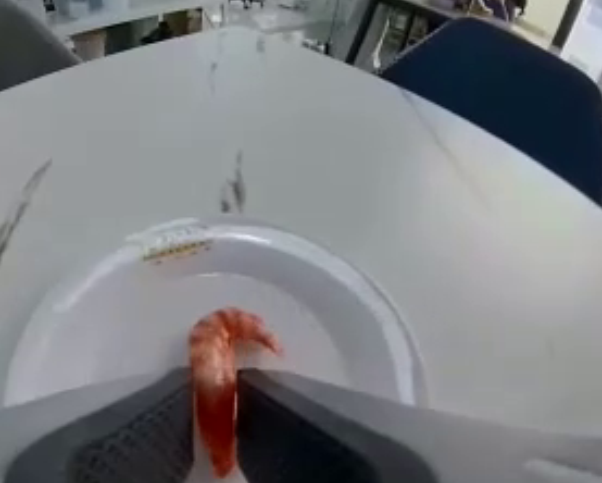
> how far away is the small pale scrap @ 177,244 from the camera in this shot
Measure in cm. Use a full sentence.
Seen from the camera, the small pale scrap @ 177,244 lies at a depth of 13.8 cm.
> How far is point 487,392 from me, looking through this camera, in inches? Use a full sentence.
Point 487,392 sits 5.5 in from the camera.
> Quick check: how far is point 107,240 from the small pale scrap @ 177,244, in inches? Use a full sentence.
The distance from point 107,240 to the small pale scrap @ 177,244 is 1.5 in.
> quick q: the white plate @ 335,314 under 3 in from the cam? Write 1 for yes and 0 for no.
0
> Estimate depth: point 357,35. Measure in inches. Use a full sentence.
The depth of point 357,35 is 51.9 in.
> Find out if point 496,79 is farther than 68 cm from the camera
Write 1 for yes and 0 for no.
0
